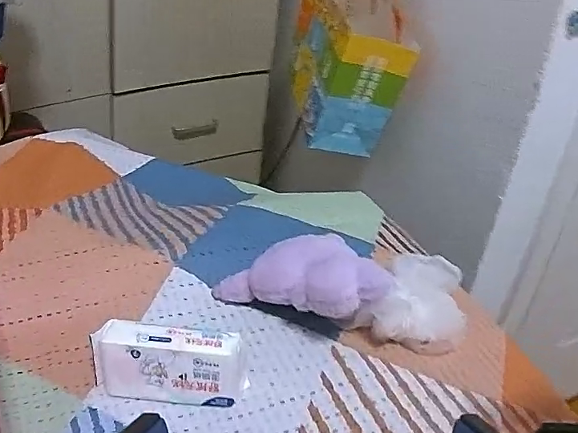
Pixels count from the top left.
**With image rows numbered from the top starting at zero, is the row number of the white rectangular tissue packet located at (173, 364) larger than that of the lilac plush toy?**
yes

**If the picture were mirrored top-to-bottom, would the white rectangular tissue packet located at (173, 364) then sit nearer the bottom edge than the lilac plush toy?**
no

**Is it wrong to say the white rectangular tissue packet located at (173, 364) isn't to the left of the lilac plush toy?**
yes

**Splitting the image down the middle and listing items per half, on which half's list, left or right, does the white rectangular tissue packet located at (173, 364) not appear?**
right

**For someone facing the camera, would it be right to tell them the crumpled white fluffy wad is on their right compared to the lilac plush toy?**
no

